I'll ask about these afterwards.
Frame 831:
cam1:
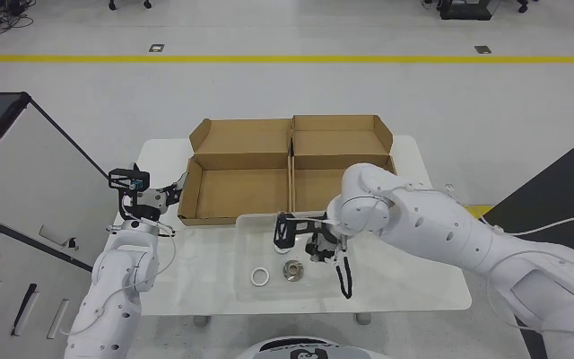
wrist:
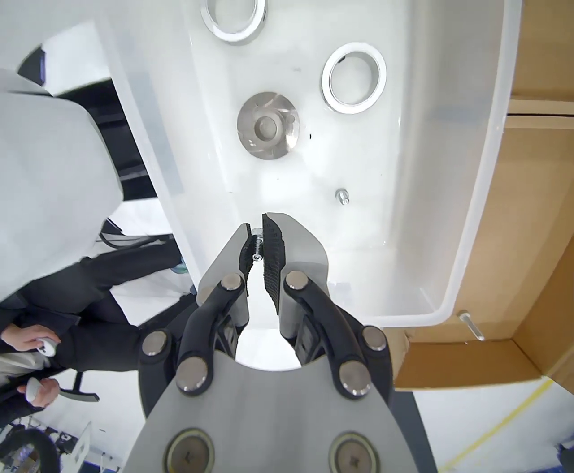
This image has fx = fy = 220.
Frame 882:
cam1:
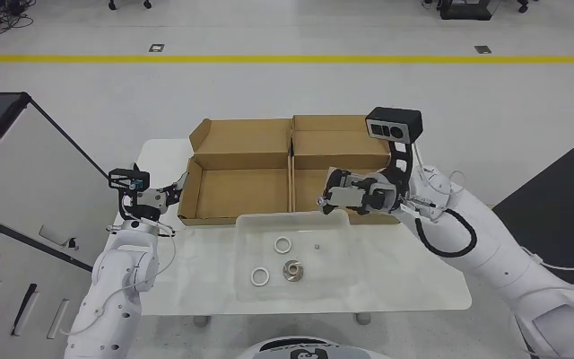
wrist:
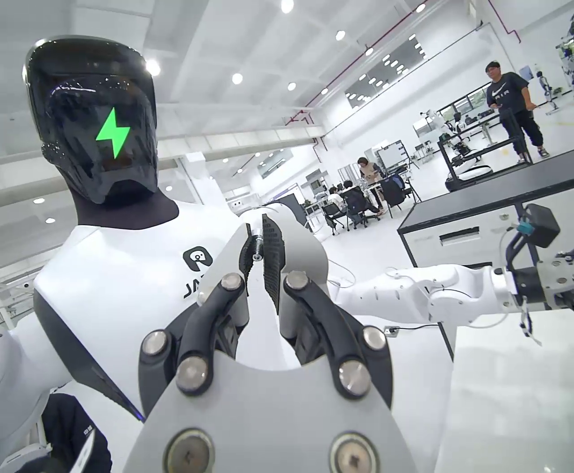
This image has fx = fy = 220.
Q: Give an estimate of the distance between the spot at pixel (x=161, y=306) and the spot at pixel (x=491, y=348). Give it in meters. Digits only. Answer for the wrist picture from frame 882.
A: 0.690
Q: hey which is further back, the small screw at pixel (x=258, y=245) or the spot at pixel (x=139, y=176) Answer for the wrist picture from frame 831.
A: spot at pixel (x=139, y=176)
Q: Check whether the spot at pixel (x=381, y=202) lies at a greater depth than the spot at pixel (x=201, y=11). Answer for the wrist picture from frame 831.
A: Yes
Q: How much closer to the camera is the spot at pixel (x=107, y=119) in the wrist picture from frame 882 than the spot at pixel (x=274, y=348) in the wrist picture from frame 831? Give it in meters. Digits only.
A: 0.090
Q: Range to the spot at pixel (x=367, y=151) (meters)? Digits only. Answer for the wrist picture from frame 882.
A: 5.513
